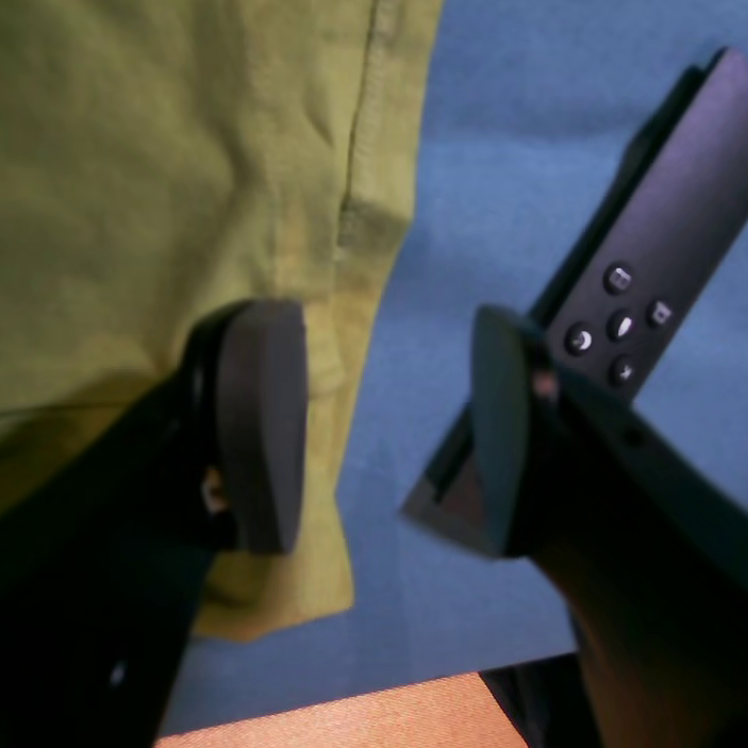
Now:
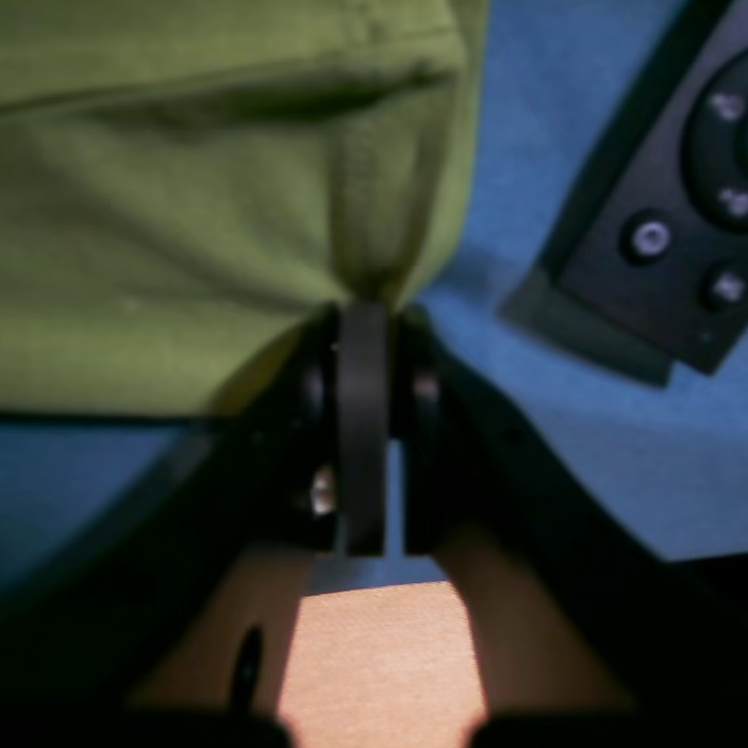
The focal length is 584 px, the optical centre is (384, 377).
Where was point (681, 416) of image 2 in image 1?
[512, 577]
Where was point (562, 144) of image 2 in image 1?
[441, 413]
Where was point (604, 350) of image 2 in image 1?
[465, 536]
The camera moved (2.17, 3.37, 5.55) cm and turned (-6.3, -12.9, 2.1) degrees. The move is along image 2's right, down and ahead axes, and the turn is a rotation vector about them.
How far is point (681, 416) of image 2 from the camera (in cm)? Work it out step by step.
In image 1: (512, 577)
Lens distortion: small
With the camera's turn undone = (512, 577) rotated by (6.3, 12.9, -2.1) degrees = (660, 513)
Shift in y = 513 - 416 = 97 px
Pixels from centre = 513 - 377 = 136 px
Depth = (focal length * move down - pixels from centre * move ahead) / shift = (584 * 3.37 - 136 * 5.55) / 97 = (1968.08 - 754.8) / 97 = 1213.28 / 97 = 12.5 cm
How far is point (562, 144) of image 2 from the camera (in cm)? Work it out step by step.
In image 1: (441, 413)
Lens distortion: small
With the camera's turn undone = (441, 413) rotated by (6.3, 12.9, -2.1) degrees = (579, 344)
Shift in y = 344 - 144 = 200 px
Pixels from centre = 344 - 377 = -33 px
Depth = (focal length * move down - pixels from centre * move ahead) / shift = (584 * 3.37 - (-33) * 5.55) / 200 = (1968.08 - (-183.15)) / 200 = 2151.23 / 200 = 10.8 cm
